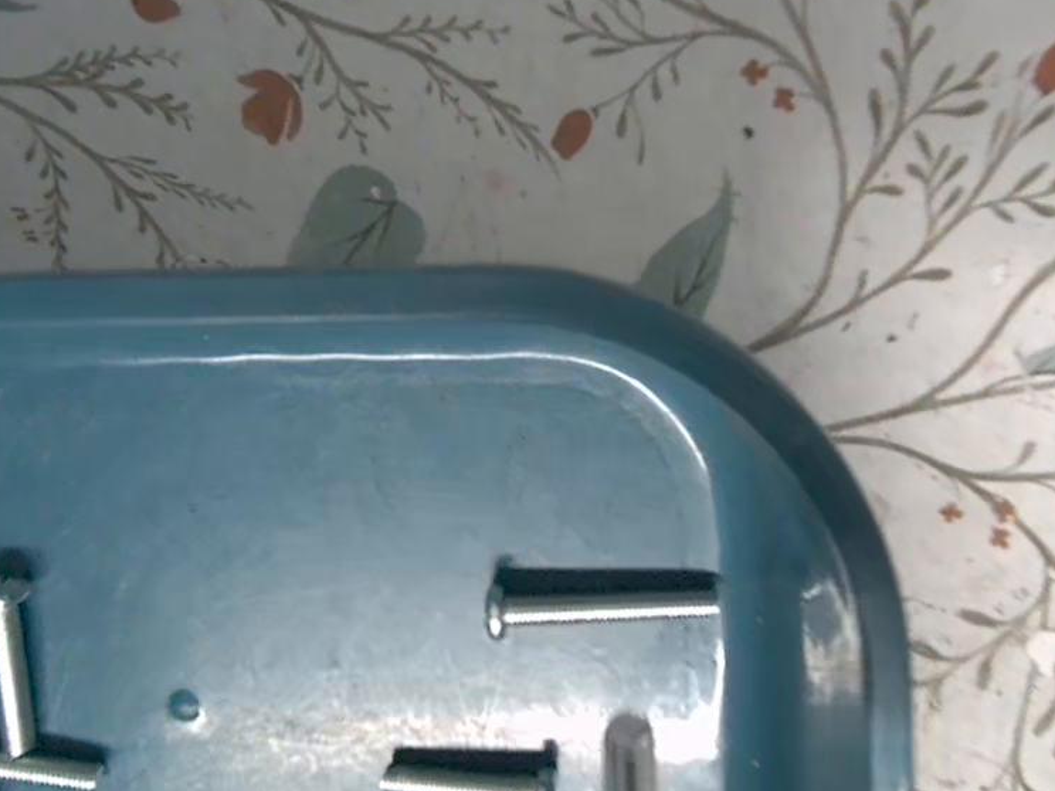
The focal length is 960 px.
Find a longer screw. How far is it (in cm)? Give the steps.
Pixel: (0, 596)
Opposite edges: (1, 573), (10, 757)
Apparent size = √((10 - 1)² + (757 - 573)²) = 184 px
Actual size ≈ 3.6 cm
Depth = focal length · actual size / apparent size = 960 · 3.6 / 184 = 18.8 cm
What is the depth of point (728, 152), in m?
0.171
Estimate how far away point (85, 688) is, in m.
0.187
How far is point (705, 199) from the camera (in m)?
0.173
